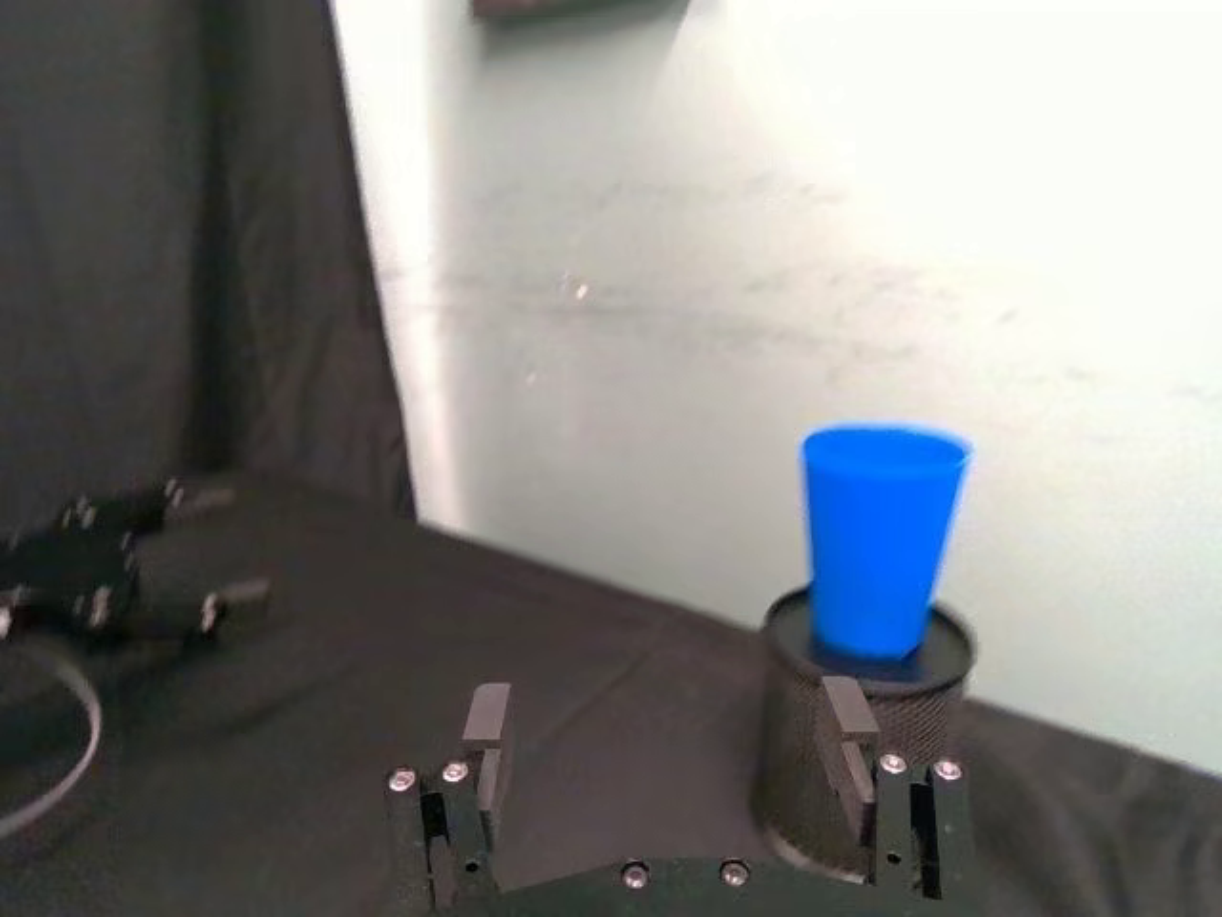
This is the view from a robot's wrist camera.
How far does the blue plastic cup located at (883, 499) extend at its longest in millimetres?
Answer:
96 mm
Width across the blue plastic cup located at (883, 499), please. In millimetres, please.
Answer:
49 mm
